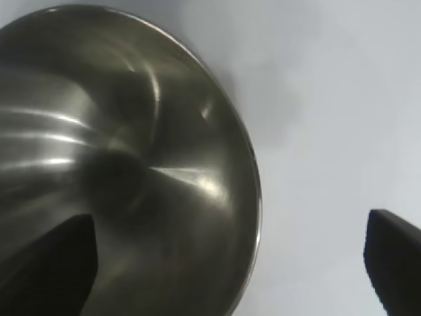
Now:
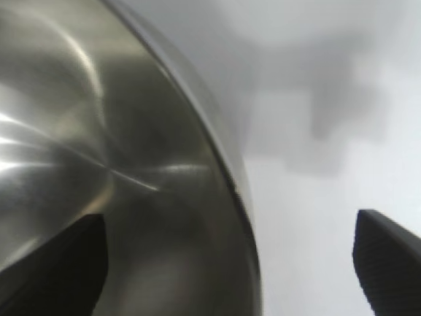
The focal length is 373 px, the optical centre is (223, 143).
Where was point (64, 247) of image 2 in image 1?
on the gripper
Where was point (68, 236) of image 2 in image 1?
on the gripper
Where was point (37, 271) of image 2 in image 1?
on the gripper
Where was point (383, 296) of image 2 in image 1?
on the gripper
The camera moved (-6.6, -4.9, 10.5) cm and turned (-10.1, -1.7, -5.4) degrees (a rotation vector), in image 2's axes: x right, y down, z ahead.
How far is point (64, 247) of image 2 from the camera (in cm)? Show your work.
In image 1: it moves with the camera, so can't triangulate
Estimated depth ≈ 9.5 cm
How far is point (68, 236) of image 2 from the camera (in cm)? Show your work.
In image 1: it moves with the camera, so can't triangulate
Estimated depth ≈ 10.1 cm
